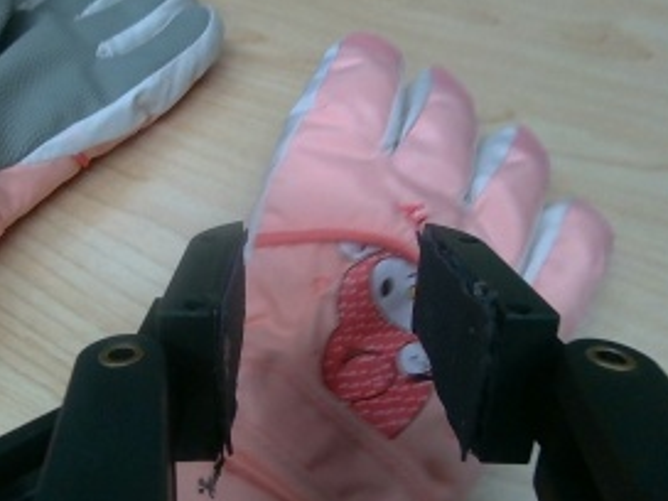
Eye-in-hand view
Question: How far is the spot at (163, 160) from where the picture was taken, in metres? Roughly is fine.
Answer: 0.21m

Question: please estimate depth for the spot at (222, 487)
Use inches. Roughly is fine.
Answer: 5in

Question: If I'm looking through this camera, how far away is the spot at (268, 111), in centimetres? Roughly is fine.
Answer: 22cm

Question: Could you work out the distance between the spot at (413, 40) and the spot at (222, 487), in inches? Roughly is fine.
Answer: 8in

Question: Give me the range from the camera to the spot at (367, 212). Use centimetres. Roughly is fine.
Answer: 13cm

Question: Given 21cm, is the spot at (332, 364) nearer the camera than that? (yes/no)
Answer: yes

